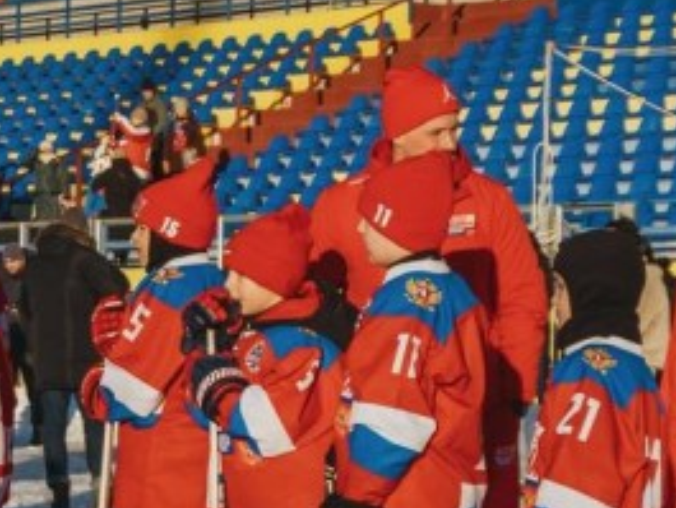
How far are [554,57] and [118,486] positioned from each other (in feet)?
73.1

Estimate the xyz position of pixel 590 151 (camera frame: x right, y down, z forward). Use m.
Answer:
(2.62, -1.05, 25.16)

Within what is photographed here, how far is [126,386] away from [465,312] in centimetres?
133

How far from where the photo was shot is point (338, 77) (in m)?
31.5

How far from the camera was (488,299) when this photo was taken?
7403 mm

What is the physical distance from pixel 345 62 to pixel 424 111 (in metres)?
25.6

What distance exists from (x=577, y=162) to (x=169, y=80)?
1058 centimetres

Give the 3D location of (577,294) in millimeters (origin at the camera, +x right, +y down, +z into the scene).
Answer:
(637, 110, 6423)

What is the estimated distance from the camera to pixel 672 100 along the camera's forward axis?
26644mm

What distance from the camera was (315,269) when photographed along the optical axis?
24.6 ft

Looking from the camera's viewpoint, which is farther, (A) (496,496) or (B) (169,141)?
(B) (169,141)

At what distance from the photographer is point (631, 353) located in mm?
6111

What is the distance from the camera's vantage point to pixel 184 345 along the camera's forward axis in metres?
6.90

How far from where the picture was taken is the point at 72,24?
3884cm

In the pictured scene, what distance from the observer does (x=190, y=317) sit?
22.1ft

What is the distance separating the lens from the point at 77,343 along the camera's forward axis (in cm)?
1491

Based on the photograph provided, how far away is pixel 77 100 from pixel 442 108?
90.9 feet

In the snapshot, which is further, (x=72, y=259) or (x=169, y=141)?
(x=169, y=141)

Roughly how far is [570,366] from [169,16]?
1218 inches

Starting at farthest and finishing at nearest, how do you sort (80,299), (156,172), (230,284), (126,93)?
(126,93), (156,172), (80,299), (230,284)

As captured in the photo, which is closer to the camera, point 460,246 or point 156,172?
point 460,246

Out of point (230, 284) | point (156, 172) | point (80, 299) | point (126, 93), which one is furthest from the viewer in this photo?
point (126, 93)

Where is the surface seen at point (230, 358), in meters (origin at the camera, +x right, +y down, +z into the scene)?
(-0.29, 0.28, 6.51)
